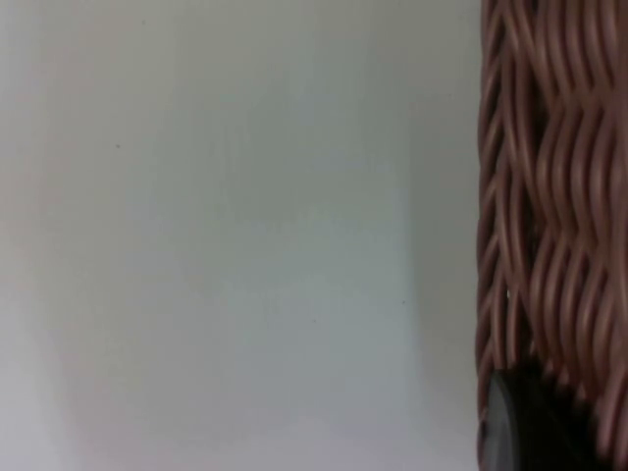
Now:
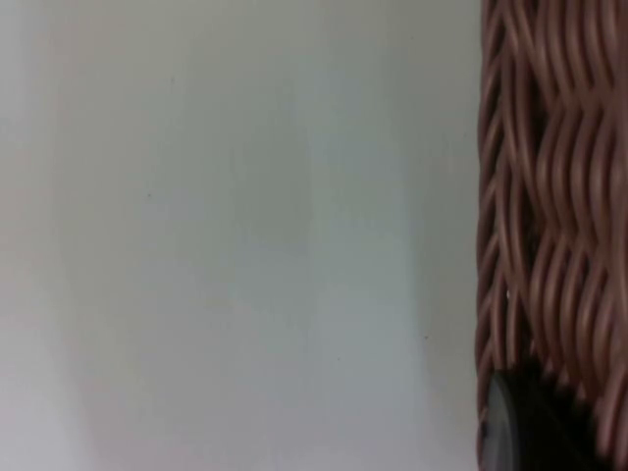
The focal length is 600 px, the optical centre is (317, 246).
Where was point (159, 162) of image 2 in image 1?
[128, 111]
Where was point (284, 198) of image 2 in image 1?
[260, 154]
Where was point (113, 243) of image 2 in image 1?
[79, 195]
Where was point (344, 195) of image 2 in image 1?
[323, 153]
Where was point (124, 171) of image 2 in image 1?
[90, 119]
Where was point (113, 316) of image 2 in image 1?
[79, 271]
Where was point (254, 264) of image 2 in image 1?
[228, 222]
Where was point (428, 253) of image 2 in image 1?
[407, 215]
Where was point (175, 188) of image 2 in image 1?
[145, 139]
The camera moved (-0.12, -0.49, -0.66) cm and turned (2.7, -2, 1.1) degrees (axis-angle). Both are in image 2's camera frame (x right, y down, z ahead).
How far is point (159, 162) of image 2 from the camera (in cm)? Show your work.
Same point in image 1: (128, 111)
Lens distortion: small
Corrected for the turn = (128, 111) rotated by (-2.7, 2, -1.1) degrees = (150, 145)
Parallax in y = 145 - 162 = -17 px
Pixels from centre = 145 - 246 = -101 px
Depth = (focal length · move down - pixels from centre · move ahead) / parallax = (600 · (-0.49) - (-101) · (-0.66)) / (-17) = (-294 - 66.66) / (-17) = -360.66 / (-17) = 21.2 cm
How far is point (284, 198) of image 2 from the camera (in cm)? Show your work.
Same point in image 1: (260, 154)
Lens distortion: small
Corrected for the turn = (260, 154) rotated by (-2.7, 2, -1.1) degrees = (280, 184)
Parallax in y = 184 - 198 = -14 px
Pixels from centre = 184 - 246 = -62 px
Depth = (focal length · move down - pixels from centre · move ahead) / parallax = (600 · (-0.49) - (-62) · (-0.66)) / (-14) = (-294 - 40.92) / (-14) = -334.92 / (-14) = 23.9 cm
